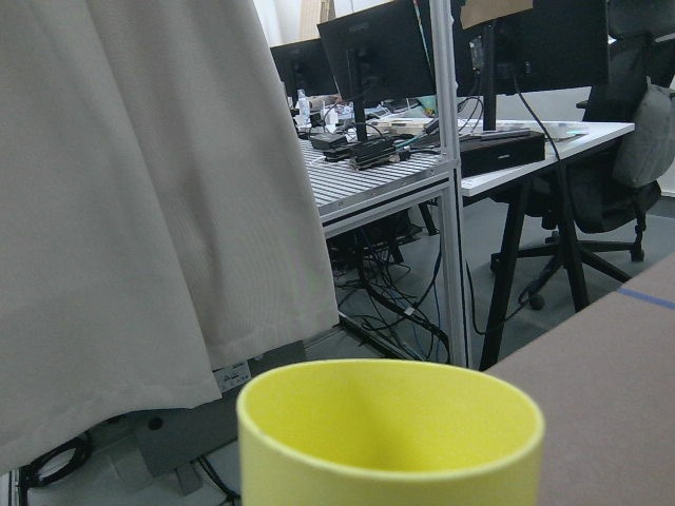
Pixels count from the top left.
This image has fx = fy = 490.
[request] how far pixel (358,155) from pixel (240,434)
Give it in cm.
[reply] 105.9 cm.
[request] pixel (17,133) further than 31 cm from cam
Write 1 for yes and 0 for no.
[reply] 1
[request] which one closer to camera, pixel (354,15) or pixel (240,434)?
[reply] Pixel (240,434).
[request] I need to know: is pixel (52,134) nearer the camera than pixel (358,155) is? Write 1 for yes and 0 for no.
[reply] 1
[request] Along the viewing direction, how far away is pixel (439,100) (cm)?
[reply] 104.1 cm.
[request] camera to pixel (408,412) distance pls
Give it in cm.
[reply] 15.2 cm.
